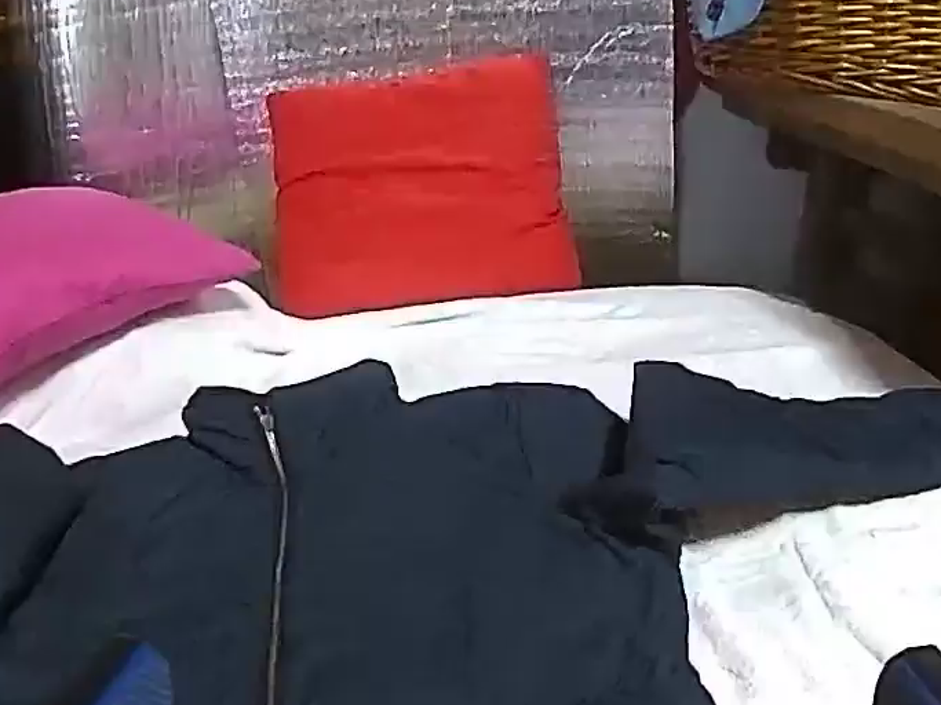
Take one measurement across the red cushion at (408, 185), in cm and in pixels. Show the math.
Actual size ~ 39.0 cm
Opposite edges: (277, 200), (560, 169)
Apparent size = sqrt((560 - 277)**2 + (200 - 169)**2) = 285 px
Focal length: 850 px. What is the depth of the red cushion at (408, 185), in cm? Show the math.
Depth = focal length * actual size / apparent size = 850 * 39.0 / 285 = 116.3 cm
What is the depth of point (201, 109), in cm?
114.6
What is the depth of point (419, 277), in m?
1.040
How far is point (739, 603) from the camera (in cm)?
48.9
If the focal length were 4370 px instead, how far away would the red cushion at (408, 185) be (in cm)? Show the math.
Depth = focal length * actual size / apparent size = 4370 * 39.0 / 285 = 598.0 cm
